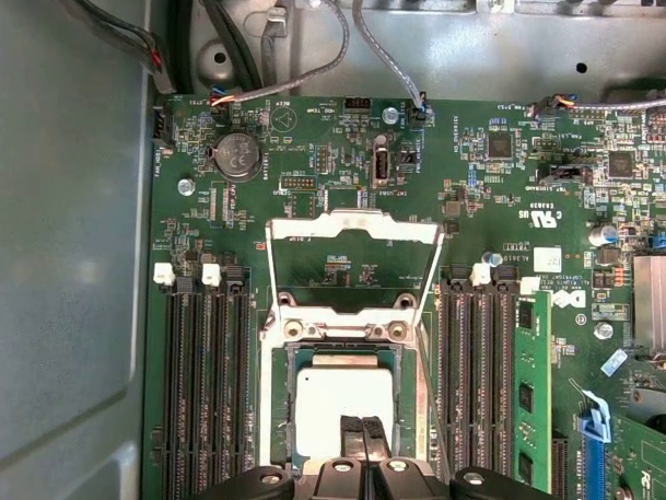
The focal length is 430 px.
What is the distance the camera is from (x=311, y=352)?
0.19m

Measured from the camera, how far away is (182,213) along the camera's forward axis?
0.658 feet

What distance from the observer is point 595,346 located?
0.650ft

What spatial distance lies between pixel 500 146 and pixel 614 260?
0.07 m

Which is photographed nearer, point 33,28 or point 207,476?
point 33,28

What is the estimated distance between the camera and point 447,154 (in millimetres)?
203

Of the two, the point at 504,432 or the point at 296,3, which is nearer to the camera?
the point at 504,432

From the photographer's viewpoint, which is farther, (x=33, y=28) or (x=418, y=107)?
(x=418, y=107)

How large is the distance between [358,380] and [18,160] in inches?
5.71

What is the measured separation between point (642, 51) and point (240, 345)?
0.25m

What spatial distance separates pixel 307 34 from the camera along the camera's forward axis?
0.730 ft

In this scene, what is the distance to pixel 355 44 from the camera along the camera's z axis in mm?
221

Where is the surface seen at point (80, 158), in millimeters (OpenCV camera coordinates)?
(-88, -32, 150)

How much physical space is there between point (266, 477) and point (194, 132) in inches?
6.18

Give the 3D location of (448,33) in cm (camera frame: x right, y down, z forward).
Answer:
(5.9, -11.1, 22.1)

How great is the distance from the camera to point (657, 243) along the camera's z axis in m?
0.20

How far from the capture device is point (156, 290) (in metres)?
0.20
